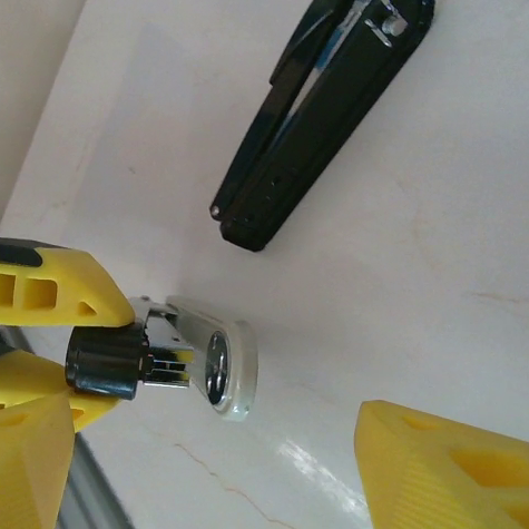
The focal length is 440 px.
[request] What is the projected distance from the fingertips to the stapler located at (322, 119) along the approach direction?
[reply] 6 in
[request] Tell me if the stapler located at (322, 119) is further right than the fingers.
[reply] yes
